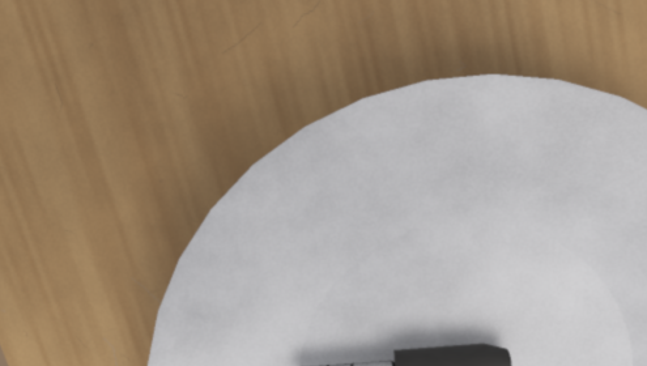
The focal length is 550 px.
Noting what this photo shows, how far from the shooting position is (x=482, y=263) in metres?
0.16

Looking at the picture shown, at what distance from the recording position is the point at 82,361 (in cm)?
18.0

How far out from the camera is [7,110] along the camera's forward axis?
0.564 feet

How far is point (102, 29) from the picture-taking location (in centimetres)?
16.7

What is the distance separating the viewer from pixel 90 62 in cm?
16.8

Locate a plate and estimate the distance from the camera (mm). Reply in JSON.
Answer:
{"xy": [518, 259], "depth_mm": 161}

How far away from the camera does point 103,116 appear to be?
0.17 metres
